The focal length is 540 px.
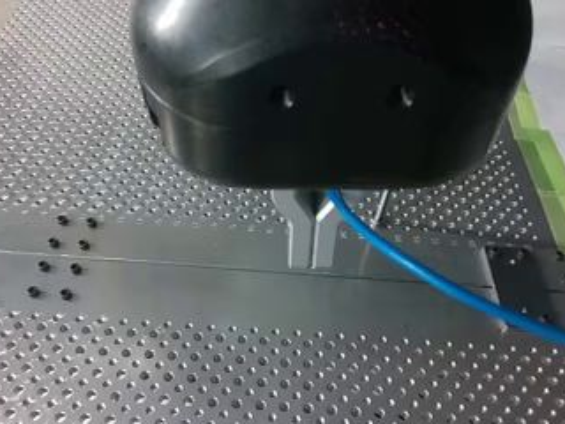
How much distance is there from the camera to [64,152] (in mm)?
631

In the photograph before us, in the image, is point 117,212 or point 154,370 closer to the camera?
point 154,370

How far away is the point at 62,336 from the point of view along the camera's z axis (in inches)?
18.55

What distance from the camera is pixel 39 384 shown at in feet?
1.446

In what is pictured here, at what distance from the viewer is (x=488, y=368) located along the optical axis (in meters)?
0.482

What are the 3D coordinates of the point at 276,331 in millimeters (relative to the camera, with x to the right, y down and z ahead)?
(-6, 111, 494)

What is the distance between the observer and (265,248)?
0.557 metres

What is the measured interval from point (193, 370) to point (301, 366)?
0.094 m

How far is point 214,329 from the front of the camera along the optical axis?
1.601ft

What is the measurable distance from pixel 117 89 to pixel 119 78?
0.025 metres

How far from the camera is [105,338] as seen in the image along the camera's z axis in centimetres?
47.4

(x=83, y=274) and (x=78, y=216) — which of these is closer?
(x=83, y=274)

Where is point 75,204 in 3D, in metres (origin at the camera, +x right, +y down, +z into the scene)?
(-0.225, -0.009, 0.579)

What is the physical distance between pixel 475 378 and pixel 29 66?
26.80 inches

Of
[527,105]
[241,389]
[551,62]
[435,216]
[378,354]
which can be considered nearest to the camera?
[241,389]

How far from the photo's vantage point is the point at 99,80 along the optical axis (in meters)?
0.734

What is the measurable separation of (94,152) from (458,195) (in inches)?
16.94

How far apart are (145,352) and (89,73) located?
442 millimetres

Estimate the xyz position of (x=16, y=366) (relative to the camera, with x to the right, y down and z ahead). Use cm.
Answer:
(-22.6, 13.1, 45.0)

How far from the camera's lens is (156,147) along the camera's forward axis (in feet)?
2.132

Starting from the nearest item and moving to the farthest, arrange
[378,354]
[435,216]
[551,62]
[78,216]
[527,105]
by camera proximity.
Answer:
[378,354], [78,216], [435,216], [527,105], [551,62]

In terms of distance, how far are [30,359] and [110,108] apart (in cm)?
35.3

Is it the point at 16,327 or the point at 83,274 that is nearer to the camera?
the point at 16,327
